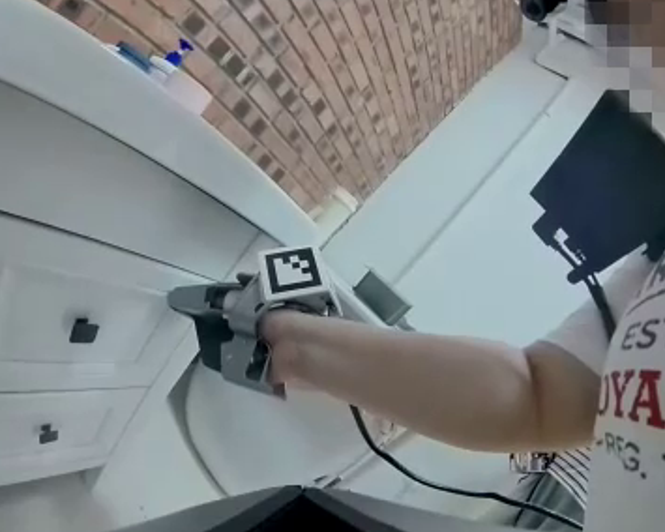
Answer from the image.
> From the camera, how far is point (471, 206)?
1434 mm
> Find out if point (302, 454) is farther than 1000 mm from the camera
nope
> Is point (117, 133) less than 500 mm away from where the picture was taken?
yep
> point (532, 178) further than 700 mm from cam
yep
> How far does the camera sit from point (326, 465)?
640 mm
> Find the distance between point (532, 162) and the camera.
1409 mm
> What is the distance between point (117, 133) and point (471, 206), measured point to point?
1526 mm
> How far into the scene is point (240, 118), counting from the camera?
884 mm
